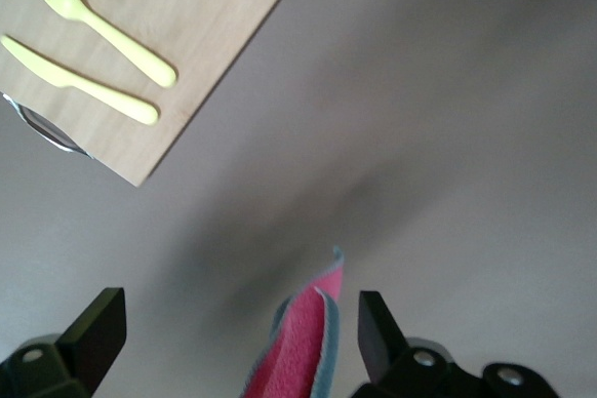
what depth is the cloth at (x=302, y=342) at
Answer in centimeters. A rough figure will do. ~21 cm
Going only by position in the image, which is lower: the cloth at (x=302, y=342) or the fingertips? The cloth at (x=302, y=342)
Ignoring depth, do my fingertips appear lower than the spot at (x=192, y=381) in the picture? No
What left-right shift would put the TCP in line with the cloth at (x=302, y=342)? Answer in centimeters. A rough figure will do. Right 3 cm
